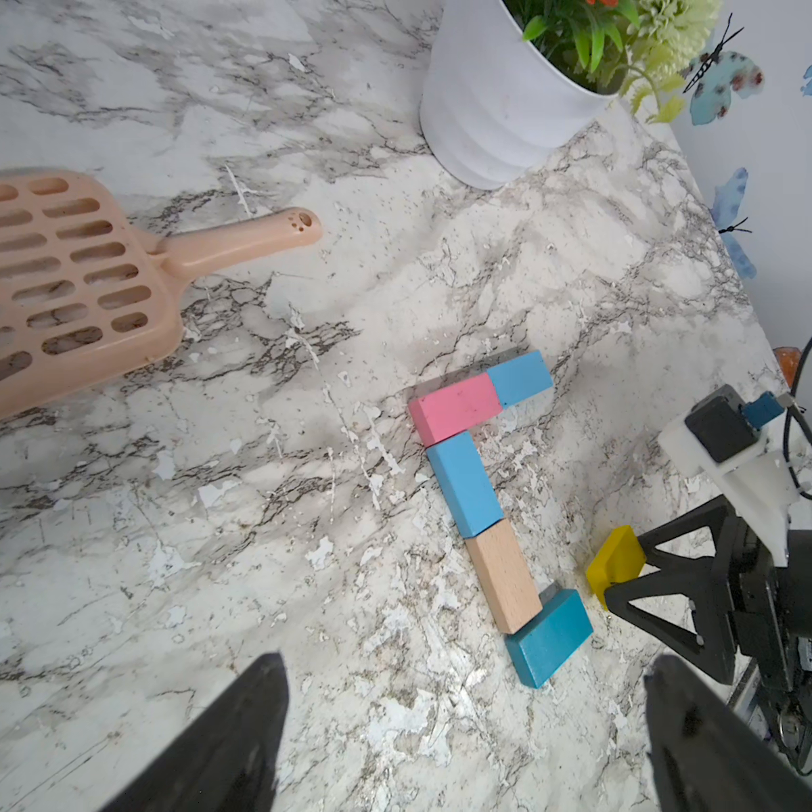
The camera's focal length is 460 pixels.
Q: What is the forward (approach-axis) distance from the jaw tips to the scoop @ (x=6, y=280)?
[A] 8 inches
[B] 5 inches
A: [B] 5 inches
Q: Test item: indicate whether the scoop is located left or right of the gripper.
[A] right
[B] left
A: [B] left
Q: To aim at the scoop, must I shift up or down in what my camera sees?
[A] down
[B] up
A: [B] up
